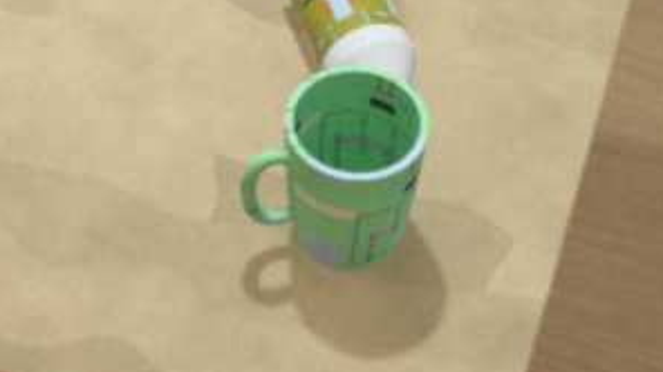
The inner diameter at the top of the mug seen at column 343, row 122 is 3.1 in.
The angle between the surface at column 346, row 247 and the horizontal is 84°.
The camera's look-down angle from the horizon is 55°.
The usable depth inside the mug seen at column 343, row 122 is 4.4 in.
